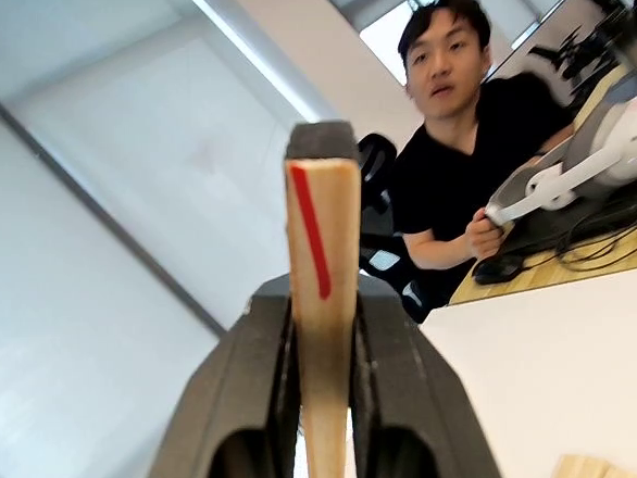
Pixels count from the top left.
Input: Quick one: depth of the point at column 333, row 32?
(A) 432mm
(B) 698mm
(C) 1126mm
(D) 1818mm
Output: D
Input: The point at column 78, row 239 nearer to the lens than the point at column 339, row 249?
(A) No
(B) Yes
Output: A
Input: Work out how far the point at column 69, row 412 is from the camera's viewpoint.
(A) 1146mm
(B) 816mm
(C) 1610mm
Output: A
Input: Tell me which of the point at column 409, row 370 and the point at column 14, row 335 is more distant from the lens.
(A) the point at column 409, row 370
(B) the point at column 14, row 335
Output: B
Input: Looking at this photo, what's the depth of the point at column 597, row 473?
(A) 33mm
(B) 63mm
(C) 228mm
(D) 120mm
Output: C
